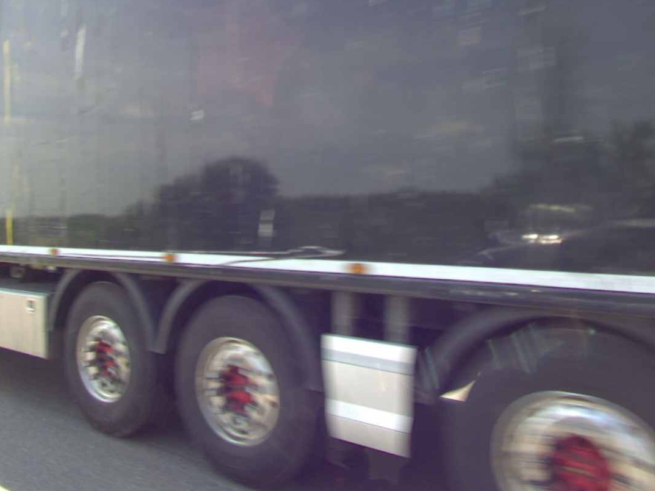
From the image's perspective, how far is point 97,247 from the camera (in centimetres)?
386

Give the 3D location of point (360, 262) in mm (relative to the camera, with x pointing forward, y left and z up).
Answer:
(2792, -145, -73)

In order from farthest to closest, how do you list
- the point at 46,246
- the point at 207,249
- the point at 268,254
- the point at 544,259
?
the point at 46,246
the point at 207,249
the point at 268,254
the point at 544,259

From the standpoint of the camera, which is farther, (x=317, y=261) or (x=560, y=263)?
(x=317, y=261)

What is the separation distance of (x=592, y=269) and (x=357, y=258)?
0.97m

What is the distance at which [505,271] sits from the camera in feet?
7.80

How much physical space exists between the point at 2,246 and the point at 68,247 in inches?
42.7

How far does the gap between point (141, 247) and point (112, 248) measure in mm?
273

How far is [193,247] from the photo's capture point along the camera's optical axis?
342 centimetres

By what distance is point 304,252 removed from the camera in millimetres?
2961

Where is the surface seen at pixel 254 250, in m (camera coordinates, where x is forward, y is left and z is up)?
(3.15, 0.38, -0.03)

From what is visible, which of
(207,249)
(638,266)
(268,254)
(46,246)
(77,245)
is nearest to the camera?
(638,266)

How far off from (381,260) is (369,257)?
73mm

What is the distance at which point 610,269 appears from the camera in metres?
2.21

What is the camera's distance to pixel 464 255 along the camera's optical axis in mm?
2475

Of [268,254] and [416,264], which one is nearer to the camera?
[416,264]

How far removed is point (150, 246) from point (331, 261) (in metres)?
1.30

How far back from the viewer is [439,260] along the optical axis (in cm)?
250

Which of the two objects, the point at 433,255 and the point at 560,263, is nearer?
the point at 560,263

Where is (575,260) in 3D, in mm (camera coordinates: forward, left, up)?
(2269, -884, -49)

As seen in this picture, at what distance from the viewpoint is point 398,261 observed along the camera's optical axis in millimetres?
2623

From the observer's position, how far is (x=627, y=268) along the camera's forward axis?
2.18 m
